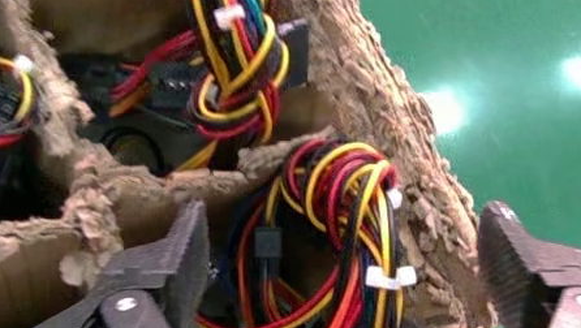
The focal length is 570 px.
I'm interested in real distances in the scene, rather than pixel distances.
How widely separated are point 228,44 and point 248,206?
0.190 feet

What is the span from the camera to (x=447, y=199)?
0.181m

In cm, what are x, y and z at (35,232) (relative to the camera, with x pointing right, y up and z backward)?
(-7.1, -1.9, -15.8)

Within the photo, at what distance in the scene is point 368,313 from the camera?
0.526 feet

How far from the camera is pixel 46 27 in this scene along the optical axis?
0.686 ft

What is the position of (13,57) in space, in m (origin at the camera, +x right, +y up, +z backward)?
(-0.090, 0.034, -0.190)

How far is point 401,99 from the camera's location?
19.2cm

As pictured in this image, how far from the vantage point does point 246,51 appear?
0.169 meters

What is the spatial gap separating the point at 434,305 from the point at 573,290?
8.0 cm

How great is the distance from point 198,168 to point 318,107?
4.9 centimetres

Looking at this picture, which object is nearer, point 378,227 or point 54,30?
point 378,227

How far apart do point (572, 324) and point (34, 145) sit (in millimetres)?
160

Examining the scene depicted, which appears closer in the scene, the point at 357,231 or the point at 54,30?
the point at 357,231

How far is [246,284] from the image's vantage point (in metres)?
0.196

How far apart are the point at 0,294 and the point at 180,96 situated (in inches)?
3.43

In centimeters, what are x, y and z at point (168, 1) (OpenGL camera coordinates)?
(-4.8, 6.3, -22.9)

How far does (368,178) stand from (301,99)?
0.057m

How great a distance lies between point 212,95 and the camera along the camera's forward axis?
19.2 cm

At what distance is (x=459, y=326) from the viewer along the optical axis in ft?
0.573

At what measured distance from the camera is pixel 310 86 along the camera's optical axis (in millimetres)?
211
